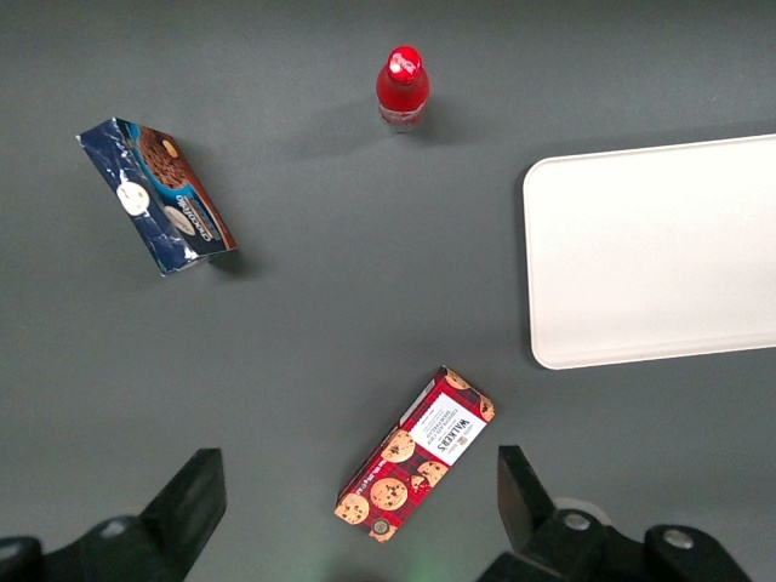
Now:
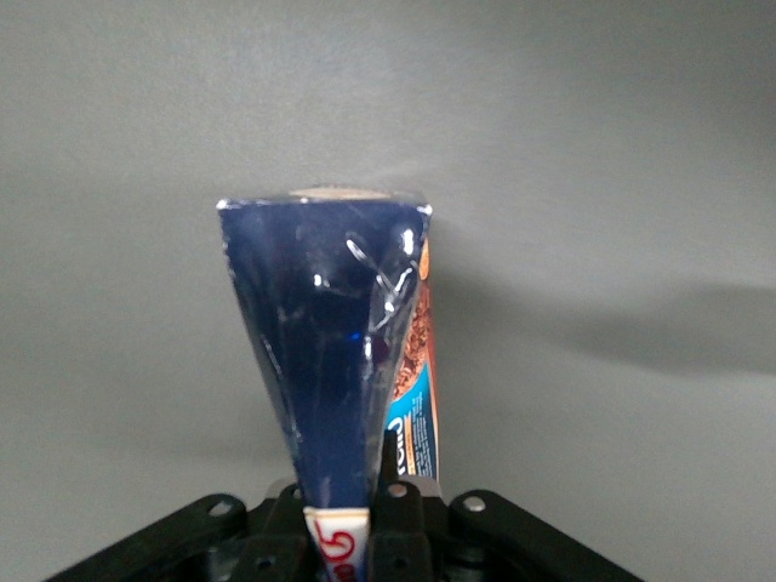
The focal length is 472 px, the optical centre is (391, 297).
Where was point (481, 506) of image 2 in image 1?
on the gripper
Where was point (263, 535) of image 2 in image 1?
on the gripper
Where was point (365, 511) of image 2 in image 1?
moved
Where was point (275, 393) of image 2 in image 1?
on the gripper
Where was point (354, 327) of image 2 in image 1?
moved
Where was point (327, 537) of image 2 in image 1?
moved
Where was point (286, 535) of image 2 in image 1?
on the gripper
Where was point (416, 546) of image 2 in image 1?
on the gripper
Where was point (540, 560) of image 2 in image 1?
on the gripper
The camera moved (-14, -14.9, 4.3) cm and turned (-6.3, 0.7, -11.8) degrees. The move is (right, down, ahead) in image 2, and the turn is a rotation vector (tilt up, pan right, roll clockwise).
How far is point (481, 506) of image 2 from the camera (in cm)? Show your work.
In image 1: it moves with the camera, so can't triangulate
Depth by eye ≈ 10.6 cm
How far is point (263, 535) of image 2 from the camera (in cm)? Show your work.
In image 1: it moves with the camera, so can't triangulate
Depth by eye ≈ 9.4 cm
